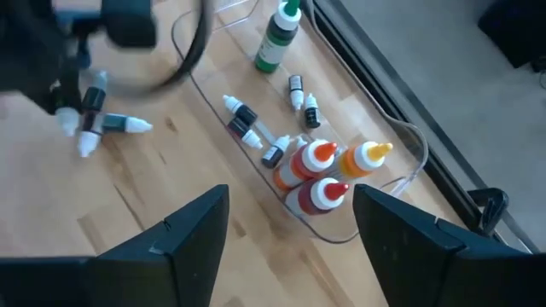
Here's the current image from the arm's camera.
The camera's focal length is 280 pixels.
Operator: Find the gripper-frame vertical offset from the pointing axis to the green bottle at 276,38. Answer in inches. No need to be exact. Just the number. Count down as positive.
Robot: -3
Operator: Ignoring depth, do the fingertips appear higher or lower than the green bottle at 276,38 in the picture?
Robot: lower
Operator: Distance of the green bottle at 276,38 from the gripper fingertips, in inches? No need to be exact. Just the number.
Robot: 11
